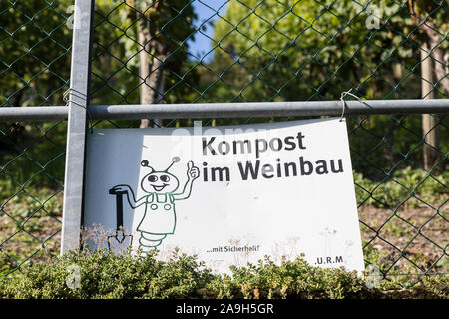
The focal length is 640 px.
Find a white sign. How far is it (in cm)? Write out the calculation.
Location: (227, 192)
Endpoints: (86, 182), (355, 200)
Span in the image = √((355 − 86)² + (200 − 182)²) = 270 px
True span ≈ 81.0 cm
Depth = focal length × true span / span in the image = 640 × 81.0 / 270 = 192.0 cm
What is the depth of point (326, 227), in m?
1.917
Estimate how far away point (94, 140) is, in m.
1.928
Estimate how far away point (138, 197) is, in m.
1.909
